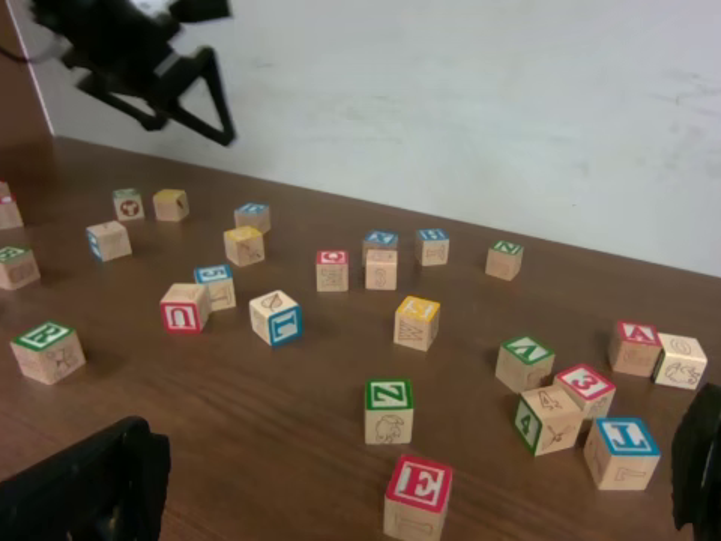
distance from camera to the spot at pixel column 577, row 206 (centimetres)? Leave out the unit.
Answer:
57.2
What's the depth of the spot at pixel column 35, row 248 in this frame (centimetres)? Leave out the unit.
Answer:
56.4
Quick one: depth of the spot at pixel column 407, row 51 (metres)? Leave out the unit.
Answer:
0.595
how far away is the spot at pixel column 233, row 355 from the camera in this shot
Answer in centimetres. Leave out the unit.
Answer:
40.2
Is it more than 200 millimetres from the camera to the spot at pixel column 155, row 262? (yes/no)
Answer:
yes
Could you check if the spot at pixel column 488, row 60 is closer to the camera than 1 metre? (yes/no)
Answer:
yes
